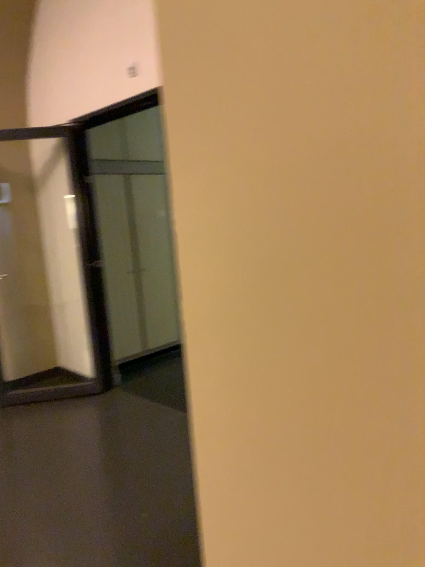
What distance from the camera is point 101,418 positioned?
346 centimetres

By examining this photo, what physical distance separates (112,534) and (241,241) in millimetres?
1877

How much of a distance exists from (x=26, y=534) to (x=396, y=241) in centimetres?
230

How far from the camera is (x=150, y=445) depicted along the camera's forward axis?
299 cm

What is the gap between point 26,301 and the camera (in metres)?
4.29

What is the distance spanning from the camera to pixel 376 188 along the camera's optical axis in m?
0.67

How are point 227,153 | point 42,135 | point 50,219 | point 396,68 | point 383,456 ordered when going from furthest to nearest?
point 50,219 → point 42,135 → point 227,153 → point 383,456 → point 396,68

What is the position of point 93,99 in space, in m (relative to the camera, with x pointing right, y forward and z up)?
(-0.86, 3.43, 1.28)

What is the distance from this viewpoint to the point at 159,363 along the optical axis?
4.53 m

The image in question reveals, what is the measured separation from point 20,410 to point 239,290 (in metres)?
3.39

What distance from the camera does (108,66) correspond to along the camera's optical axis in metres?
3.16

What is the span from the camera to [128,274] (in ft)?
14.2

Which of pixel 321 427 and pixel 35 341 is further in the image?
pixel 35 341

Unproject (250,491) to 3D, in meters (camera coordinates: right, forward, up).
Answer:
(0.08, 0.97, -0.44)

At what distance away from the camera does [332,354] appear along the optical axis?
2.54 feet

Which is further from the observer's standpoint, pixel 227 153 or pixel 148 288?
pixel 148 288

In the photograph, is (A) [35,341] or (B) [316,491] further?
(A) [35,341]

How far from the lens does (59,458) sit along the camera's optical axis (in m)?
2.93

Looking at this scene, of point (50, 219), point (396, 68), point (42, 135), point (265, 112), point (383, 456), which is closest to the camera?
point (396, 68)

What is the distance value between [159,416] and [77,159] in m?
2.27

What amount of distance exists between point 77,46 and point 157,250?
1.87m

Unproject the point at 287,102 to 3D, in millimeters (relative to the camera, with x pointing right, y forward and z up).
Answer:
(120, 750, 277)

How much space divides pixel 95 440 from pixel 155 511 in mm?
939
